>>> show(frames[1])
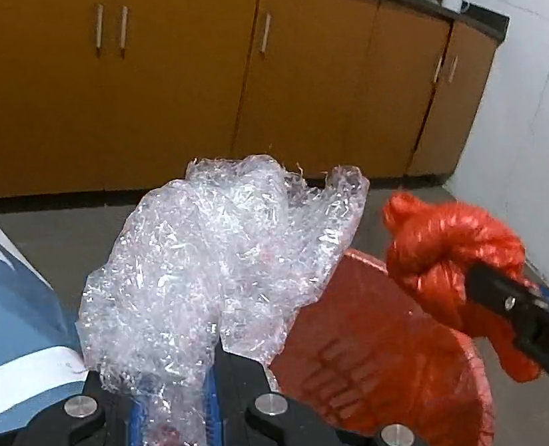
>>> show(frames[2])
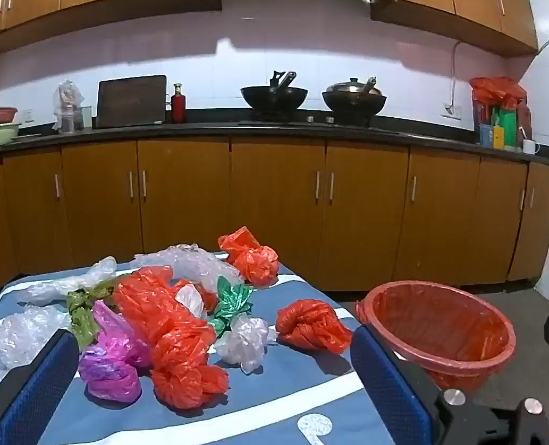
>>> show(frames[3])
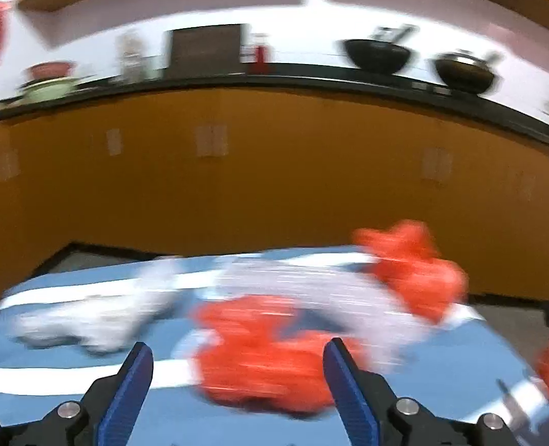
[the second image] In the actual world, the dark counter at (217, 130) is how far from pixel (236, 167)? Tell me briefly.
Around 164 mm.
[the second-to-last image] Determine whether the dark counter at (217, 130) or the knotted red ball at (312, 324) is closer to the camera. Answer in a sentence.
The knotted red ball is closest.
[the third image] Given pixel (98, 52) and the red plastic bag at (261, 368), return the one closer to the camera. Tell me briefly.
Closer: the red plastic bag at (261, 368)
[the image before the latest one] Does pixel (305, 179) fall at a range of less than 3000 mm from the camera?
yes
